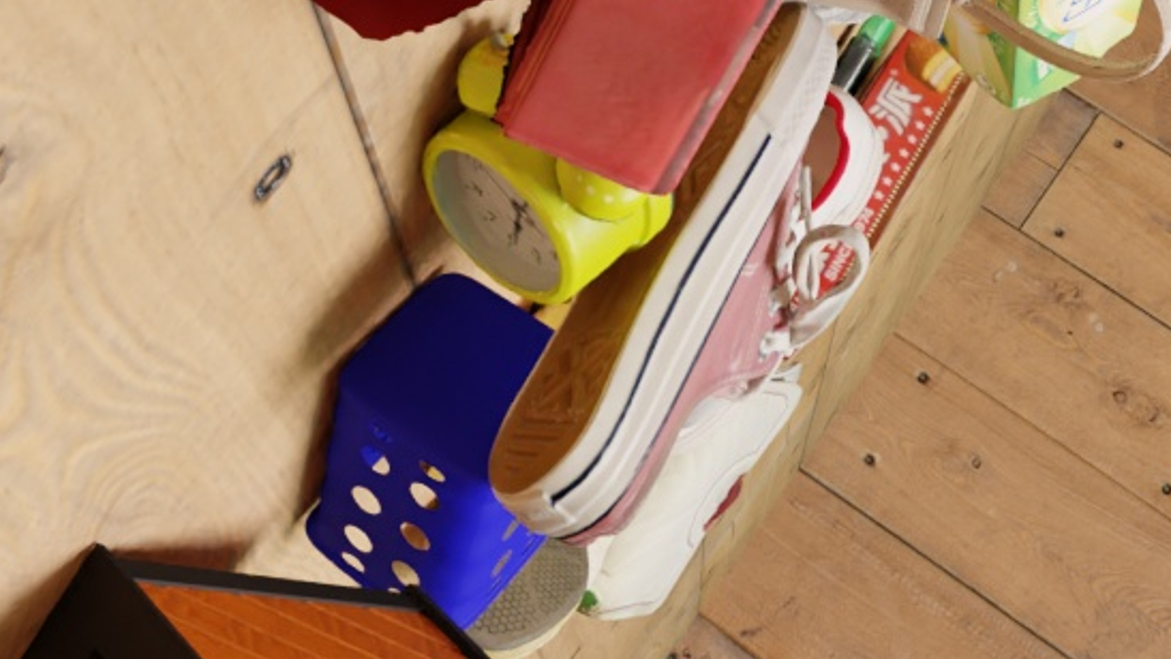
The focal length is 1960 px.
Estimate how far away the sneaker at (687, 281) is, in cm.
76.1
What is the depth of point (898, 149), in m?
1.312
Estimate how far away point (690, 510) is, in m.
1.277
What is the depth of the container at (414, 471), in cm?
80.0
